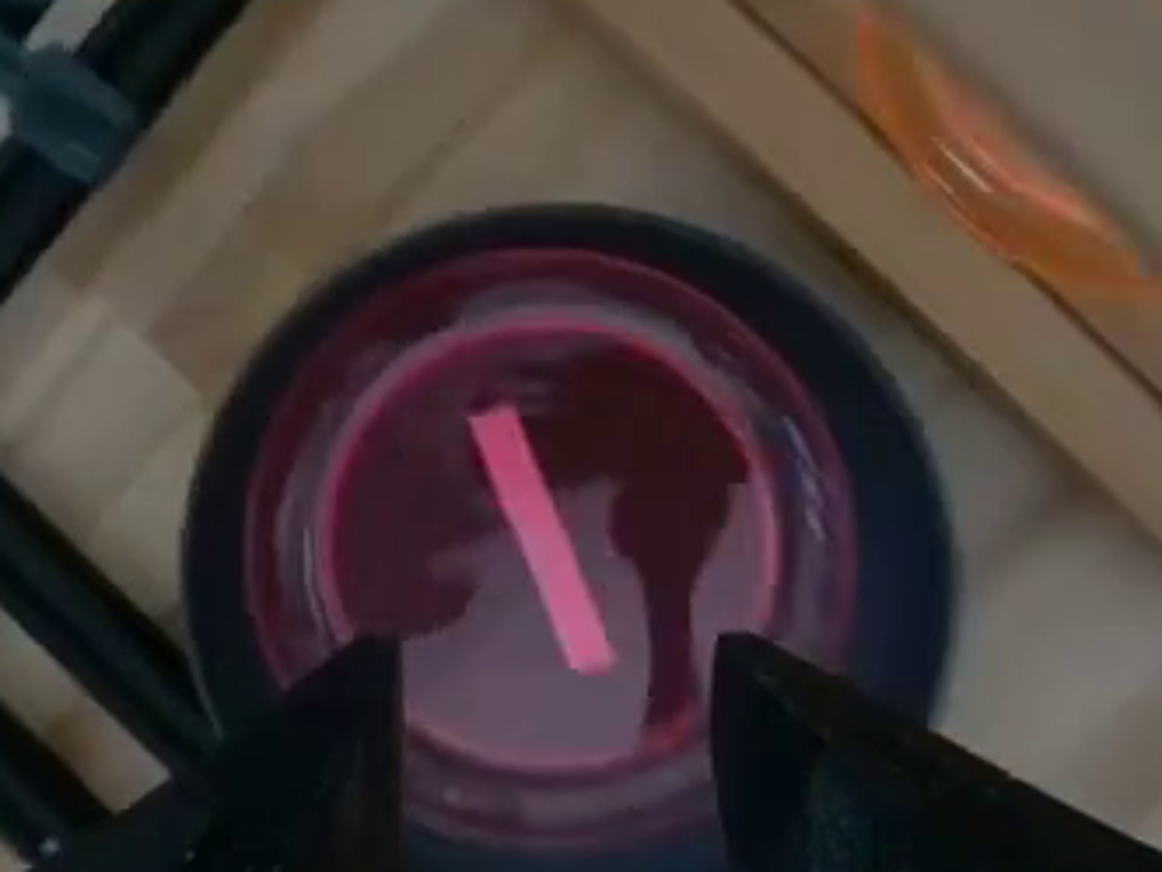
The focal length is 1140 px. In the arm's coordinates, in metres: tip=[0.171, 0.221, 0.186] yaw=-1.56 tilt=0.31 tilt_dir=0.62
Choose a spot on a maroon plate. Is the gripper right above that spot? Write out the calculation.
Maroon plate: at (554, 523)
Spot straight below the gripper: (647, 502)
Offset right in the picture ≈ -0.024 m
Offset up in the picture ≈ -0.007 m
Picture right, in the arm's axes = (cos(yaw), sin(yaw)) = (cos(-1.56), sin(-1.56)) = (0.011, -1.000)
Picture up, in the arm's axes = (-sin(yaw), cos(yaw)) = (1.000, 0.011)
Move = offset right · picture right + offset up · picture up = -0.024 · (0.011, -1.000) + (-0.007) · (1.000, 0.011) = (-0.007, 0.024) m
Target = tip + move = (0.171, 0.221) + (-0.007, 0.024) = (0.164, 0.245) m
Length of the move = √((-0.007)² + 0.024²) = 0.025 m
Lined up (within 0.02 m)? 0.025 ≥ 0.02, so no
